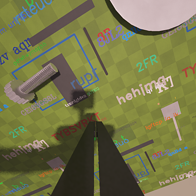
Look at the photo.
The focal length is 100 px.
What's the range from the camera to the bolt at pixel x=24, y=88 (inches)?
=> 7.4in
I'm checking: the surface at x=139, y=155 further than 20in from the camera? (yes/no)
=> no
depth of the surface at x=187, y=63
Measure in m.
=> 0.216m
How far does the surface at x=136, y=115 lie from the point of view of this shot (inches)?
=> 9.9in
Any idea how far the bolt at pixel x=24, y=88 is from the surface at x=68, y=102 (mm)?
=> 86mm
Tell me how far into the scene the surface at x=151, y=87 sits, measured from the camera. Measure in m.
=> 0.231m
